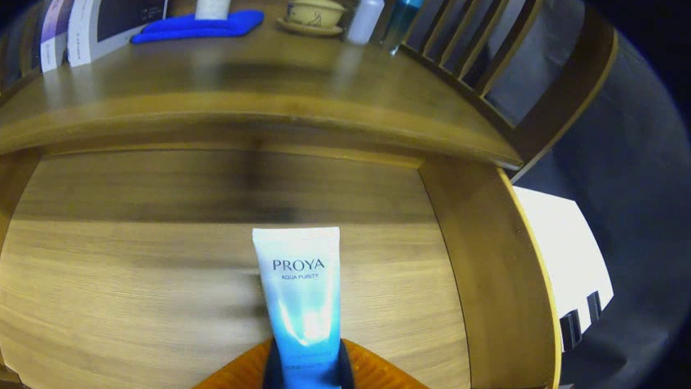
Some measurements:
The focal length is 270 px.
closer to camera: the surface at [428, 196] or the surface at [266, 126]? The surface at [266, 126].
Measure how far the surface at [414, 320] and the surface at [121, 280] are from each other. 9.3 inches.
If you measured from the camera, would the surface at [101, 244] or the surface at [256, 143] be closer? The surface at [101, 244].
